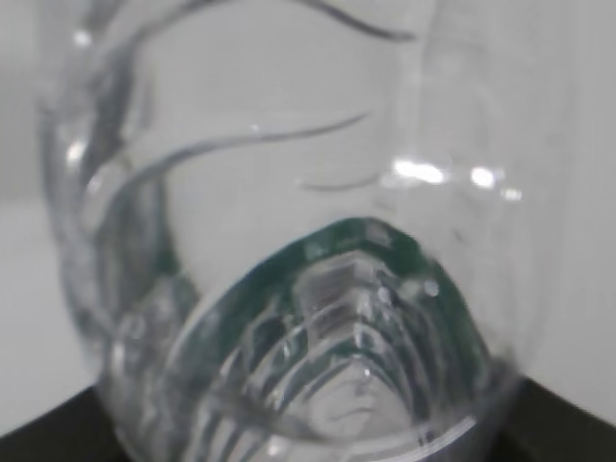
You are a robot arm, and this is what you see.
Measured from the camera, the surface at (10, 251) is 240 millimeters away.
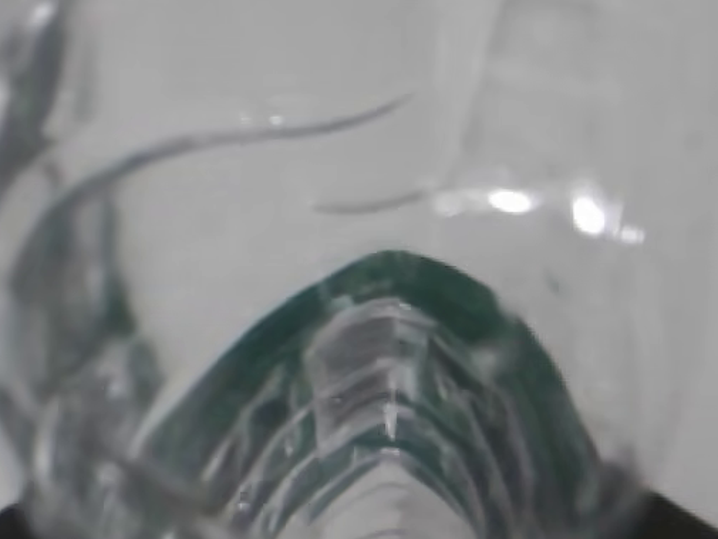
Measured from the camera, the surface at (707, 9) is 398 millimeters away.
